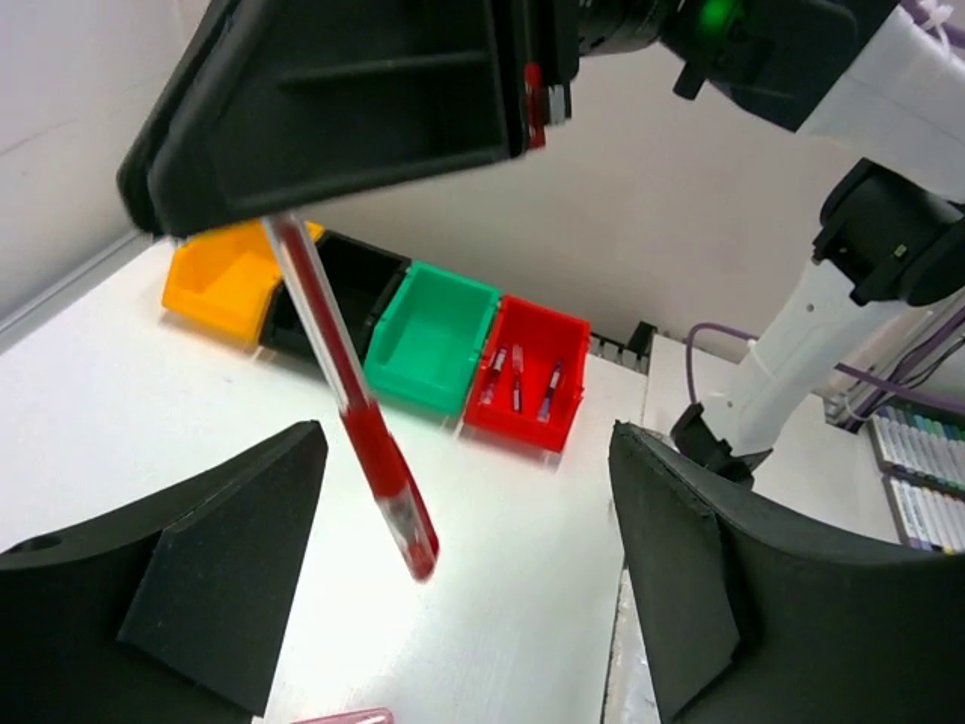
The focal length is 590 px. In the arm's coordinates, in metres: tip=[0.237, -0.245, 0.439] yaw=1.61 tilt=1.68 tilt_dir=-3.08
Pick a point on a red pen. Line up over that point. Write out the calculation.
Red pen: pixel (383, 463)
Going straight down, the gripper lands at: (438, 536)
Gap right in the image: about -0.019 m
Gap up in the image: about 0.003 m
Image right, in the arm's axes = (cos(yaw), sin(yaw)) = (cos(1.61), sin(1.61)) = (-0.039, 0.999)
Image up, in the arm's axes = (-sin(yaw), cos(yaw)) = (-0.999, -0.039)
Move = gap right * image right + gap up * image up = -0.019 * (-0.039, 0.999) + 0.003 * (-0.999, -0.039) = (-0.002, -0.019) m
New position = tip + move = (0.237, -0.245) + (-0.002, -0.019) = (0.235, -0.264) m
Distance to move = sqrt((-0.002)^2 + (-0.019)^2) = 0.019 m
Lined up before the move (within 0.02 m)? 0.019 < 0.02, so yes
